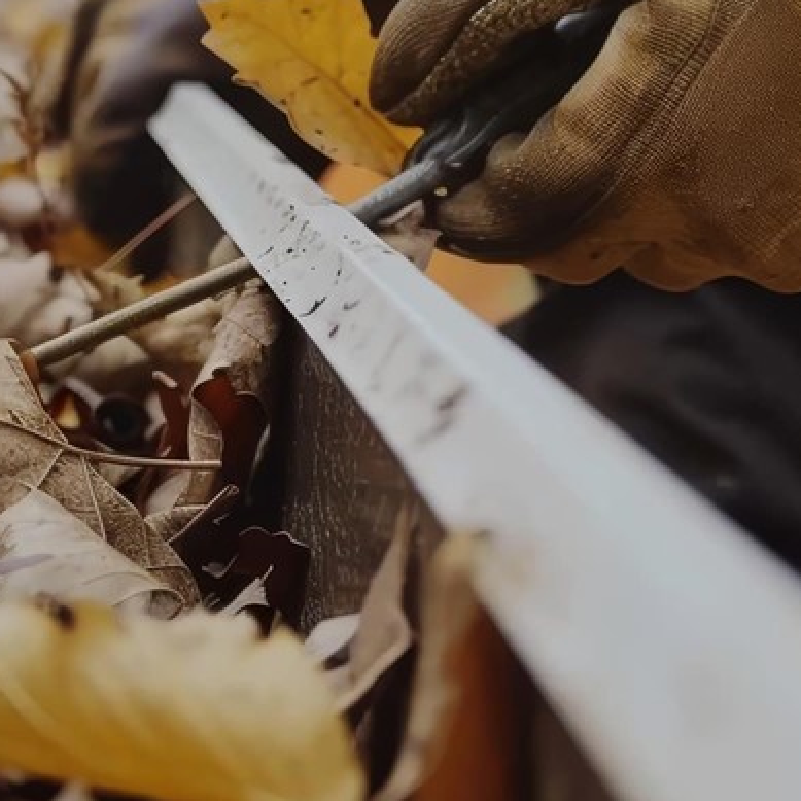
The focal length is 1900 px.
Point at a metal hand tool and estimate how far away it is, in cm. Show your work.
Position in the image: (416, 178)
Opposite edges: (42, 367), (622, 5)
Span in the image = sqrt((622 - 42)**2 + (367 - 5)**2) = 684 px
Physical span ~ 16.5 cm
Distance from the camera = focal length * physical span / span in the image = 1900 * 16.5 / 684 = 45.8 cm
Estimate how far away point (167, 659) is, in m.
0.284
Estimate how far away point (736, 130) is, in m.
0.445
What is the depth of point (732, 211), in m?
0.456
